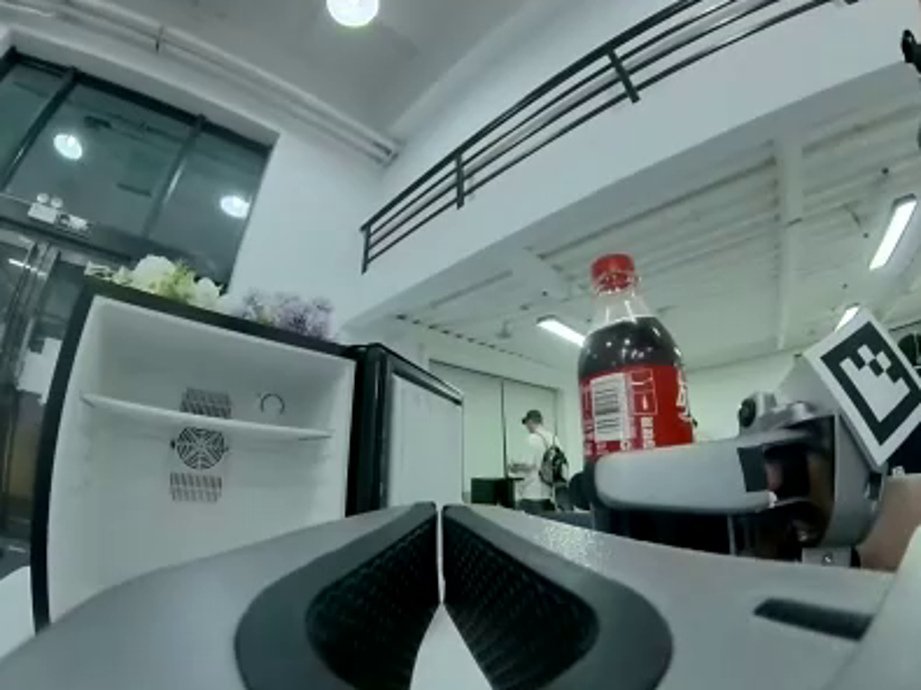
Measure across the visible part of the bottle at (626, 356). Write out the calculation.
Actual size ≈ 5.7 cm
Edges: (578, 365), (675, 348)
Size in pixels = sqrt((675 - 578)^2 + (365 - 348)^2) = 98 px
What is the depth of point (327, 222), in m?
3.75
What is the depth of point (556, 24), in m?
2.74
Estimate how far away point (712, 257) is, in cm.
260.2
